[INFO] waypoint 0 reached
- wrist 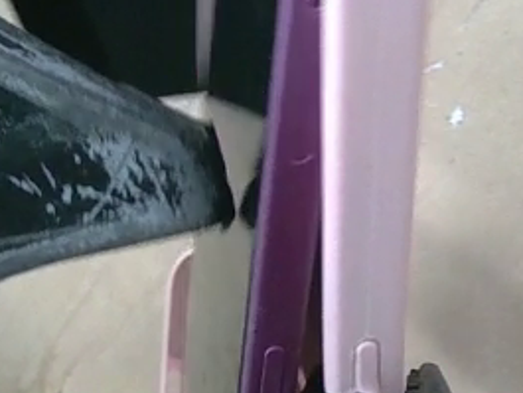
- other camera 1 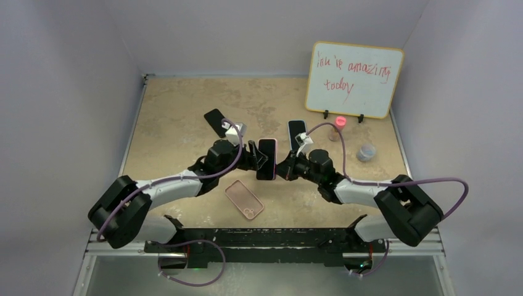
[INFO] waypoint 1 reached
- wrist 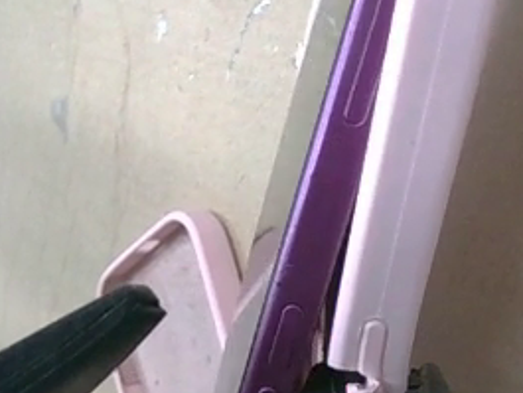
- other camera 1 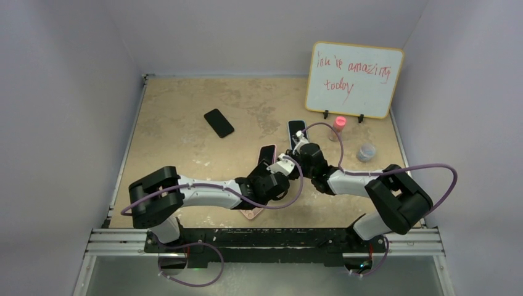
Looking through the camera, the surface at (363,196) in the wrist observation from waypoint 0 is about 10.3 centimeters away.
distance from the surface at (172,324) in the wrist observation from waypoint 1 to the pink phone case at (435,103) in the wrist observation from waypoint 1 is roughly 20.3 centimeters
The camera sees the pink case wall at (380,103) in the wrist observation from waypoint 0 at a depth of 9.8 centimeters.
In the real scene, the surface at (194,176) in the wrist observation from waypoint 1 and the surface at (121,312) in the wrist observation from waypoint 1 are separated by 11.8 centimeters, point to point.
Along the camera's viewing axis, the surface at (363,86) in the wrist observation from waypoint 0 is 9.7 centimeters out.
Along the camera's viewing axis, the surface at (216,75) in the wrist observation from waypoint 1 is 26.1 centimeters out.
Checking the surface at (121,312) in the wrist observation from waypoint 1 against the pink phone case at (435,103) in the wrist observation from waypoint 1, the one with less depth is the pink phone case at (435,103) in the wrist observation from waypoint 1.
